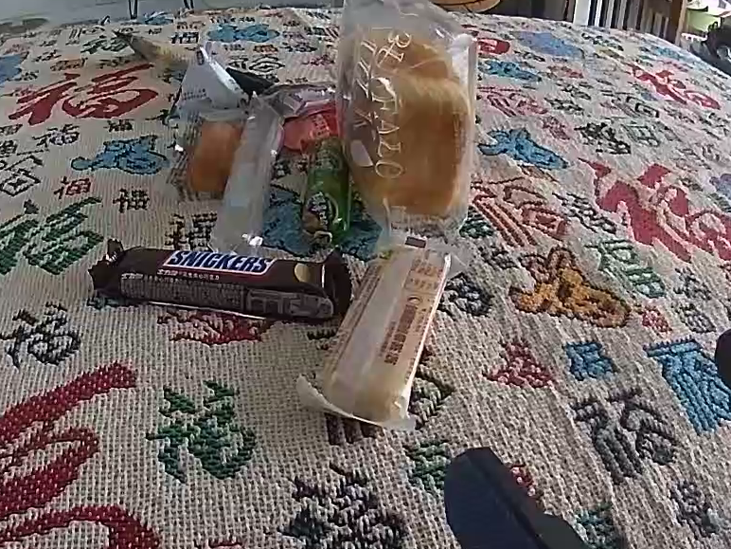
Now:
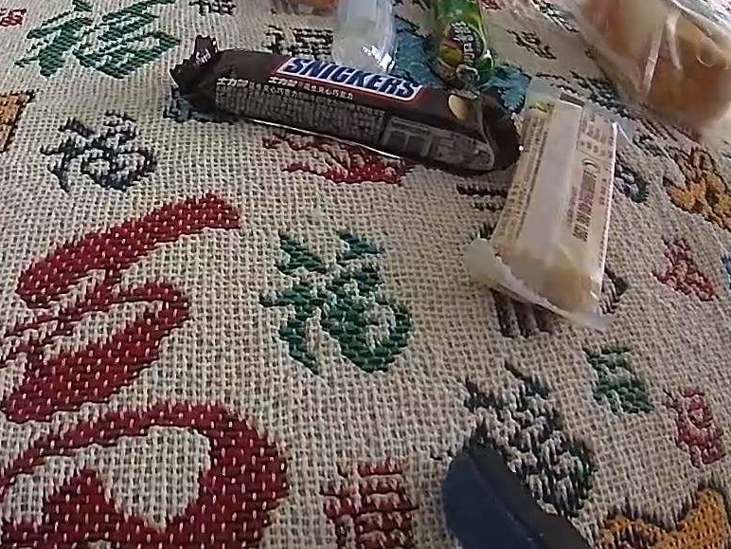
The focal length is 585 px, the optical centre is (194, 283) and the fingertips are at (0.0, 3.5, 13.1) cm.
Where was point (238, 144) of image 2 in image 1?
[139, 323]
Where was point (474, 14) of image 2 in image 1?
[335, 181]
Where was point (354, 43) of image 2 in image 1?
[226, 230]
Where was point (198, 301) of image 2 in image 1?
[104, 439]
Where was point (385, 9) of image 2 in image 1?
[260, 190]
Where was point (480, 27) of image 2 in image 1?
[339, 192]
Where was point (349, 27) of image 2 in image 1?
[225, 215]
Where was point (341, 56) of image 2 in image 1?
[219, 241]
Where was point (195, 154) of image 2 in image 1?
[108, 334]
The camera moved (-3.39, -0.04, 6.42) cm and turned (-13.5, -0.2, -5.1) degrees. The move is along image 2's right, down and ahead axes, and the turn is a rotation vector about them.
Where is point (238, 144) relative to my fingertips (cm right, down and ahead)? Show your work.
Match in image 1: (139, 323)
Lens distortion: small
With the camera's turn undone = (139, 323) rotated by (13.5, 0.2, 5.1) degrees = (143, 179)
Disparity in x = 143 − 238 = -95 px
Pixels from centre = 143 − 194 = -51 px
Depth = (focal length × move right − pixels from centre × move ahead) / disparity = (585 × (-3.39) − (-51) × 6.42) / (-95) = (-1983.15 − (-327.42)) / (-95) = -1655.73 / (-95) = 17.4 cm
Right of the camera = (x − centre x) × depth / focal length = (238 − 194) × 17.4 / 585 = 1.3 cm
Down from the camera = (y − centre y) × depth / focal length = (144 − 283) × 17.4 / 585 = -4.1 cm
From the fingertips = (right, down, depth) − fingertips = (1.3, -4.1, 17.4) − (0.0, 3.5, 13.1) = (1.3, -7.6, 4.3) cm
Would the fingertips close on that exact spot? no
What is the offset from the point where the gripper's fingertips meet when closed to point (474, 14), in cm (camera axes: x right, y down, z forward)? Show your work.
Match in image 1: (335, 181)
Lens distortion: too large to triangulate
Depth by eye ≈ 19.1 cm
Right of the camera ≈ 10.9 cm
Down from the camera ≈ -10.4 cm
From the fingertips = (right, down, depth) − fingertips = (10.9, -10.4, 19.1) − (0.0, 3.5, 13.1) = (10.9, -13.9, 6.0) cm
Would the fingertips close on that exact spot? no
